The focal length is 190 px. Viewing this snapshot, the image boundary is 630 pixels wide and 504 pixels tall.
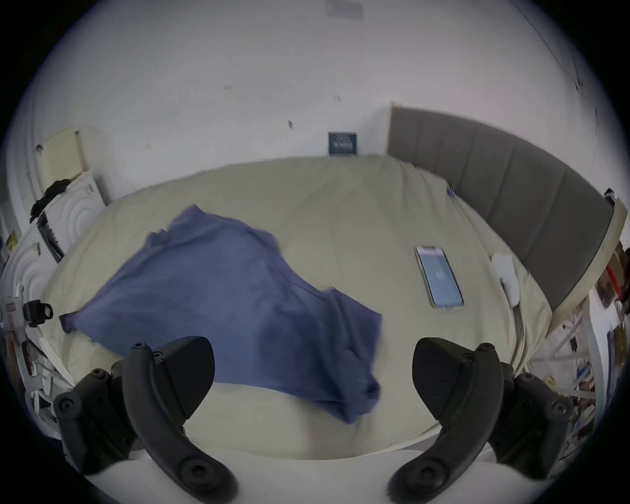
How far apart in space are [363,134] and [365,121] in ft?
0.266

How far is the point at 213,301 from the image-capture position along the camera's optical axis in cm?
28.2

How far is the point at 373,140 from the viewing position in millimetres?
1031

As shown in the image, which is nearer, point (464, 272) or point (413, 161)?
point (464, 272)

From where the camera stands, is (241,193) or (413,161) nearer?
(241,193)

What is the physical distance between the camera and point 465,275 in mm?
315

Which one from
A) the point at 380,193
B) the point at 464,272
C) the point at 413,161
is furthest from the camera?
the point at 413,161

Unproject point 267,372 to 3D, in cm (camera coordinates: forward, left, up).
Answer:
(20.0, 6.0, -15.3)

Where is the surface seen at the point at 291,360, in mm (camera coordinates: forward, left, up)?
(214, 31, -140)

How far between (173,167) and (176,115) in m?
0.355

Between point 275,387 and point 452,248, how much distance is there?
0.457 m

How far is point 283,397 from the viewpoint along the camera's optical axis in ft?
0.607

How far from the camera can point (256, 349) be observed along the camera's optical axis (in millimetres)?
223

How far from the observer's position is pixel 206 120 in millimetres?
788

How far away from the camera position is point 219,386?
18.6cm

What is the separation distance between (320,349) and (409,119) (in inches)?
38.82

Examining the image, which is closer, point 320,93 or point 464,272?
point 464,272

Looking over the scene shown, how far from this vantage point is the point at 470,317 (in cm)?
24.9

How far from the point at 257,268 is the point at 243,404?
0.742 ft

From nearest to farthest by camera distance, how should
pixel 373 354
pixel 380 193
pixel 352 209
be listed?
pixel 373 354, pixel 352 209, pixel 380 193

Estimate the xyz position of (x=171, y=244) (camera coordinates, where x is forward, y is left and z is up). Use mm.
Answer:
(366, 348, 19)

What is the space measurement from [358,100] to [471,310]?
1.171m

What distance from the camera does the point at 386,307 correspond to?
0.931 ft
